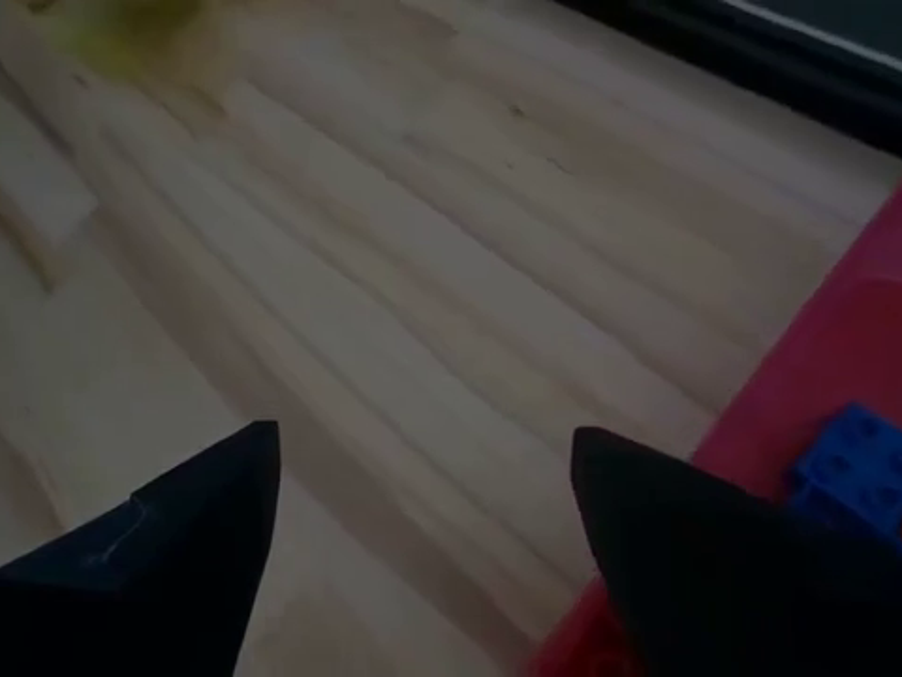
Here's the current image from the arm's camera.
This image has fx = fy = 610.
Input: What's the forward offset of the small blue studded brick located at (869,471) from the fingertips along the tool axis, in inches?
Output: 3.2 inches
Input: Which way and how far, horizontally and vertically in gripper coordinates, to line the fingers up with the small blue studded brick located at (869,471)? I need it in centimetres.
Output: Right by 15.5 centimetres, down by 5.7 centimetres
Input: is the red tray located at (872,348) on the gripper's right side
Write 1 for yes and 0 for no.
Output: 1
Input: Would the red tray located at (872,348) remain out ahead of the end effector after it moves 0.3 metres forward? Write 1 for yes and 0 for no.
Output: 0
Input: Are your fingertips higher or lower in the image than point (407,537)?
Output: Higher
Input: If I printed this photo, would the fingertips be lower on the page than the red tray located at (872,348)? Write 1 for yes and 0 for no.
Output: 1
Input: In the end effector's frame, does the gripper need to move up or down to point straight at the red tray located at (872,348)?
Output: Down
